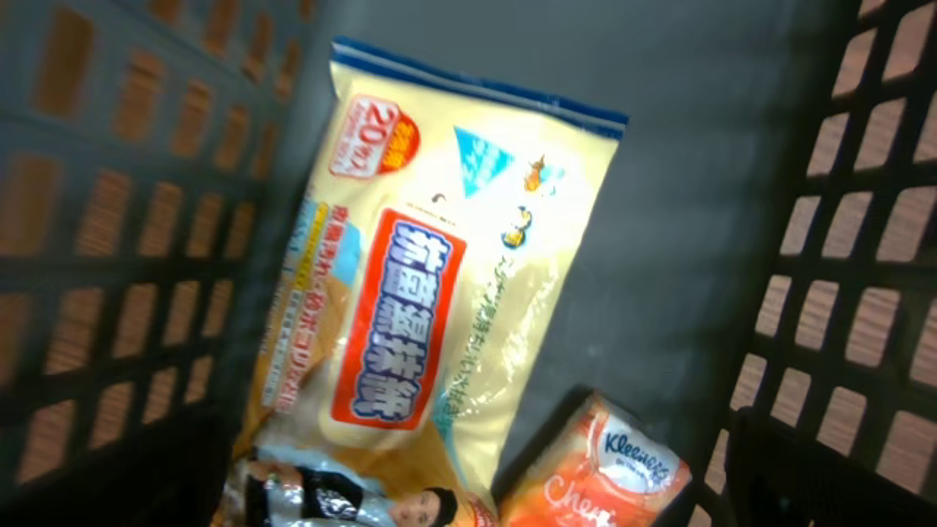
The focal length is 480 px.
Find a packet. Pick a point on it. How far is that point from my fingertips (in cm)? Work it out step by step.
Where the fingertips would meet: pixel (465, 432), depth ~ 9.5 cm
Packet: pixel (463, 161), depth ~ 20.8 cm
Ahead = object depth - fingertip depth = 20.8 - 9.5 = 11.3 cm
Right of the fingertips ~ -0.2 cm
Down from the fingertips ~ -7.9 cm
Distance = sqrt(ahead**2 + right**2 + down**2) = sqrt(11.3**2 + (-0.2)**2 + (-7.9)**2) = 13.8 cm
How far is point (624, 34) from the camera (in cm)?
22.8
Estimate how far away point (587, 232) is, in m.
0.23
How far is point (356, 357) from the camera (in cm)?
19.1
